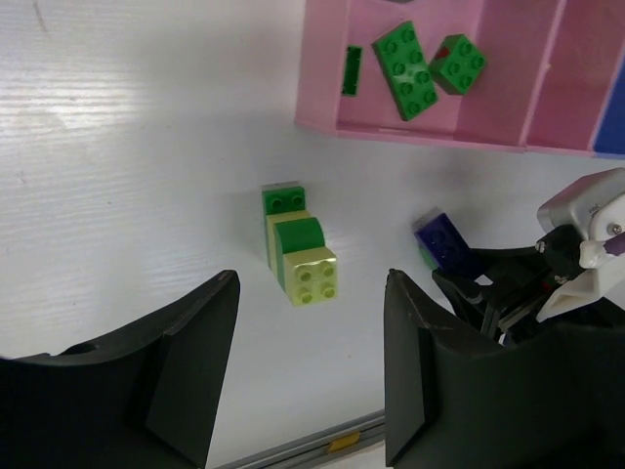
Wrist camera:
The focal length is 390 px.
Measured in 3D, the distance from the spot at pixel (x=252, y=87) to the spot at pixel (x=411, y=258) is 208 mm.
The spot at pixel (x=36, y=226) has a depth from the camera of 242 mm.
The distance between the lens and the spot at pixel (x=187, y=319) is 93 mm.
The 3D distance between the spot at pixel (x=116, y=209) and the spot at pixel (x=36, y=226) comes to 48 mm.
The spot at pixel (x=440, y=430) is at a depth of 68 mm.
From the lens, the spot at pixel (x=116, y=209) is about 255 mm away.
